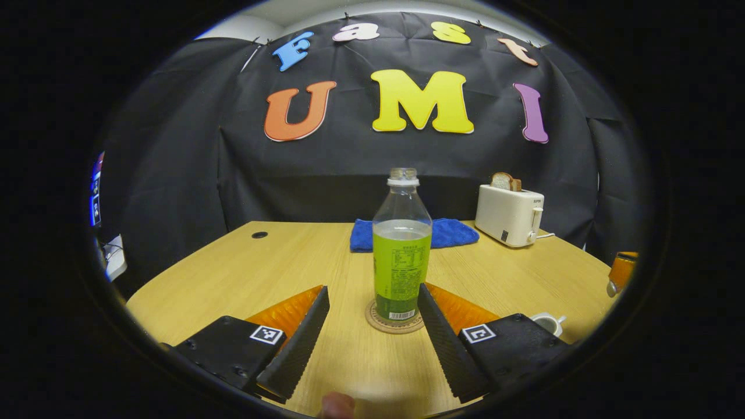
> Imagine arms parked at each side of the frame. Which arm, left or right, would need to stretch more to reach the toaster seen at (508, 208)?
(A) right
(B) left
B
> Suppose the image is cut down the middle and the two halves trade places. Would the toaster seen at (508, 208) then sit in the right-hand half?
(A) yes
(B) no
B
